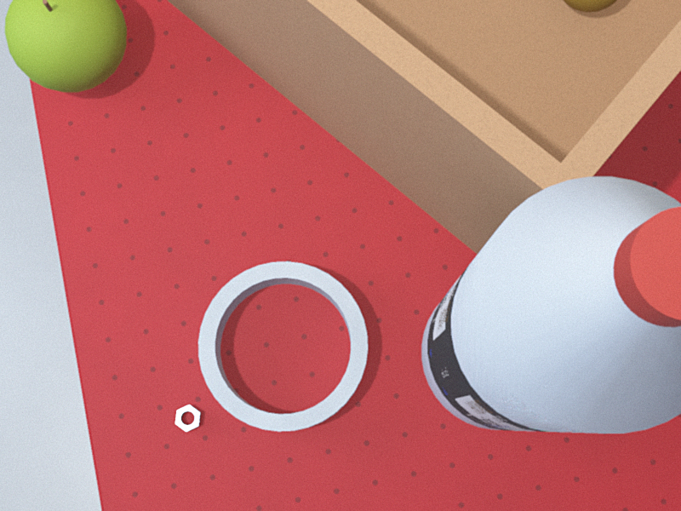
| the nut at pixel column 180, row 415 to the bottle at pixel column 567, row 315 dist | 12 inches |
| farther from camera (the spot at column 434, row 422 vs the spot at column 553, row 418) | the spot at column 434, row 422 |
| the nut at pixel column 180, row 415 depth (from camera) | 21 inches |
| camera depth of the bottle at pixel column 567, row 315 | 11 inches |
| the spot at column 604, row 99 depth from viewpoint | 23 inches |
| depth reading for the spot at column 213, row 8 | 21 inches |
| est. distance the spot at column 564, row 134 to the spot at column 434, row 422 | 7 inches |
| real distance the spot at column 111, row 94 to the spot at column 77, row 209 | 3 inches |
